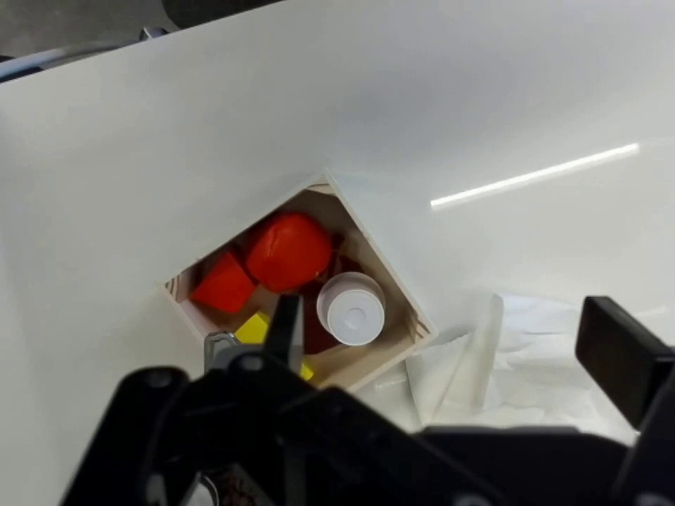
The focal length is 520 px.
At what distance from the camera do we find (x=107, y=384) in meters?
0.398

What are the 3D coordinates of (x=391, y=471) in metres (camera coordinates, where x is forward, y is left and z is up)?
(0.076, -0.008, -0.032)

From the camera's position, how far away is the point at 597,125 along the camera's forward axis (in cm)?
38.3

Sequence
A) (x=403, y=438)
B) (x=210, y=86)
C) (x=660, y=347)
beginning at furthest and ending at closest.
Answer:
(x=210, y=86), (x=660, y=347), (x=403, y=438)

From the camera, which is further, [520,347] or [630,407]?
[520,347]

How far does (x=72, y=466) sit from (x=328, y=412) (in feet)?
1.312

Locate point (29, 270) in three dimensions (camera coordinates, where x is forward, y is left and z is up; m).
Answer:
(0.389, 0.231, -0.014)

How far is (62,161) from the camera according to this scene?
382mm

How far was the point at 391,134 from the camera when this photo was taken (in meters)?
0.382

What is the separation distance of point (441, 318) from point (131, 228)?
0.244m

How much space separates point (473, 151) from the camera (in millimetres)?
384

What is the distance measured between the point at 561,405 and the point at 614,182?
0.171 metres

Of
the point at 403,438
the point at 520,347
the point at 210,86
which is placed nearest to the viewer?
the point at 403,438

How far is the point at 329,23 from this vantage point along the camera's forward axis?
37.4 cm

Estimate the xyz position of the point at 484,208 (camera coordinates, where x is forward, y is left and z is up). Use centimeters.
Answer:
(38.8, -11.1, 3.4)

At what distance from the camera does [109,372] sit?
397 mm

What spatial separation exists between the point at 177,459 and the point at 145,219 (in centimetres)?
31.5

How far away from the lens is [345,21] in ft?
1.228

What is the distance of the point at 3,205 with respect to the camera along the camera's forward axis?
385 millimetres

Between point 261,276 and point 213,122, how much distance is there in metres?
0.124

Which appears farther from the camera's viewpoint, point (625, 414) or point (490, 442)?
point (625, 414)

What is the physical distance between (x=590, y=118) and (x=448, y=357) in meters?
0.206

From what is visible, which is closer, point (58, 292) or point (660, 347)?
point (660, 347)
